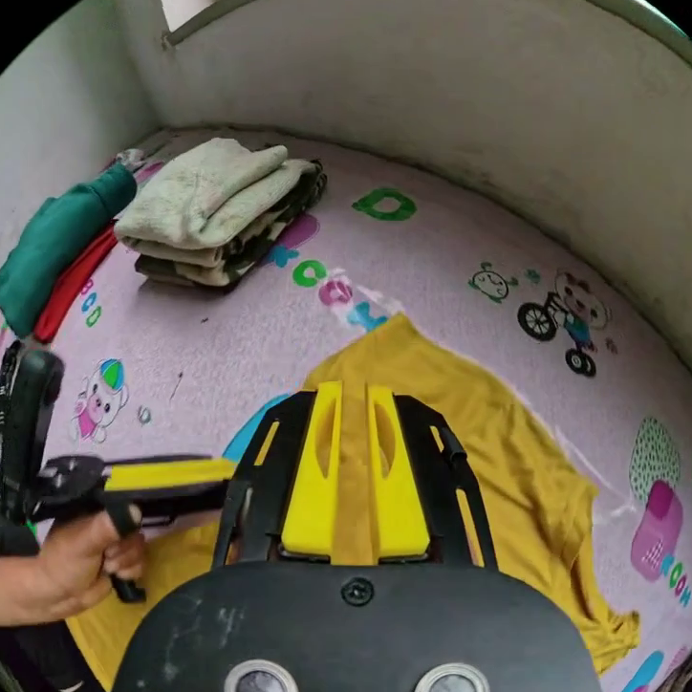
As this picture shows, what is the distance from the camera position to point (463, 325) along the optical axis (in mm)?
289

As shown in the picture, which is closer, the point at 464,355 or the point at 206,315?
the point at 464,355

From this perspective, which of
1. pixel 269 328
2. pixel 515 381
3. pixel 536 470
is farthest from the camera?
pixel 269 328

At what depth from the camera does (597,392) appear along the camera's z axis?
0.237m

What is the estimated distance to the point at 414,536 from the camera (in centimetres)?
5.4

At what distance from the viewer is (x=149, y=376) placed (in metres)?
0.293

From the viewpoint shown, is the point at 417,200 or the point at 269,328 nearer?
the point at 269,328

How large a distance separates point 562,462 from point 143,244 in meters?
0.572

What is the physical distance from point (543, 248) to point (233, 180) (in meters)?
0.450

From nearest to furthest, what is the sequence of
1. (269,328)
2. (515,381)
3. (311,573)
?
1. (311,573)
2. (515,381)
3. (269,328)

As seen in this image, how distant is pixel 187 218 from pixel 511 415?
0.394 metres

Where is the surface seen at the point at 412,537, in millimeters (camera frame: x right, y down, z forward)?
(16, 47, 54)

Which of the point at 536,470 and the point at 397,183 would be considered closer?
the point at 536,470

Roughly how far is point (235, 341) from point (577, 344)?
427 mm

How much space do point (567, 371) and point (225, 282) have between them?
1.396 feet

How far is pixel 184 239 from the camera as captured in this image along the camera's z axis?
0.825 feet

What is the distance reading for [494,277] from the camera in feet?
1.048

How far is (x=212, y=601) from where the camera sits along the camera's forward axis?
3.4 cm

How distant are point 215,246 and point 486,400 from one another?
1.054 feet

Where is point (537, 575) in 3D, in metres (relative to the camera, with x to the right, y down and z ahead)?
(0.182, 0.211, 0.150)

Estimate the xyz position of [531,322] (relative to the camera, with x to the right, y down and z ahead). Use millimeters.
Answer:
(228, -35, 285)

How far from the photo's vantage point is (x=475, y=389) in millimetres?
246

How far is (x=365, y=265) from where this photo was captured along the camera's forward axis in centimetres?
33.8
